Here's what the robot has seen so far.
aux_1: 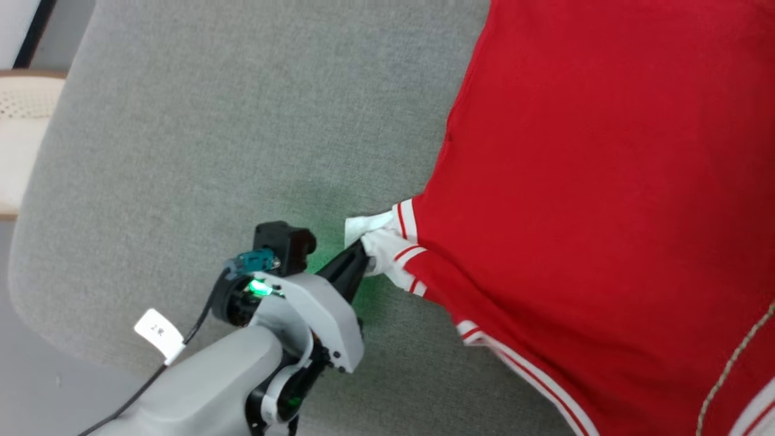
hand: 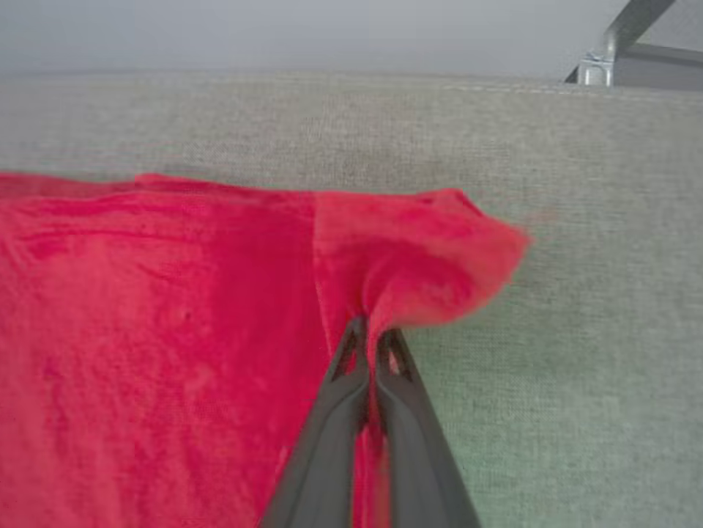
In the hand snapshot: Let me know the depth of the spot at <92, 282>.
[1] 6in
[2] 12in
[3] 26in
[1]
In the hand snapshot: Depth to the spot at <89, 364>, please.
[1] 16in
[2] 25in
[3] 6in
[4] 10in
[3]
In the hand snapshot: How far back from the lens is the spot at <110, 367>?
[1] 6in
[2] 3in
[1]
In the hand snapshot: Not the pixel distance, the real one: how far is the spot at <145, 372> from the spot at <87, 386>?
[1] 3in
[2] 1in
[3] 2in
[2]
